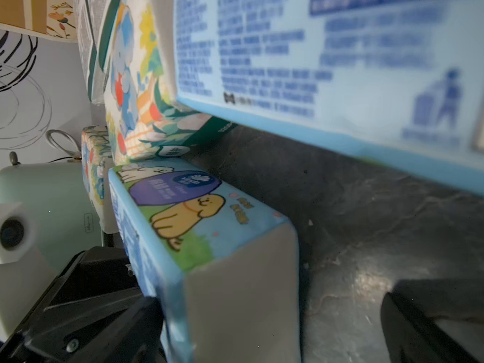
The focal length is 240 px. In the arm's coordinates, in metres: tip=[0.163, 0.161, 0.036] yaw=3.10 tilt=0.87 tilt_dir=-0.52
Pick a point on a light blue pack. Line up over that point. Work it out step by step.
Light blue pack: pixel (211, 247)
Going straight down, the gripper lands at: (281, 301)
Error right in the image: about -0.009 m
Error up in the image: about 0.026 m
Image right, in the arm's axes = (cos(yaw), sin(yaw)) = (cos(3.10), sin(3.10)) = (-0.999, 0.042)
Image up, in the arm's axes = (-sin(yaw), cos(yaw)) = (-0.042, -0.999)
Move = error right * image right + error up * image up = -0.009 * (-0.999, 0.042) + 0.026 * (-0.042, -0.999) = (0.008, -0.026) m
Target = tip + move = (0.163, 0.161) + (0.008, -0.026) = (0.171, 0.135) m
Length of the move = sqrt(0.008^2 + (-0.026)^2) = 0.027 m
Lined up already (within 0.02 m)? 0.027 >= 0.02, so no
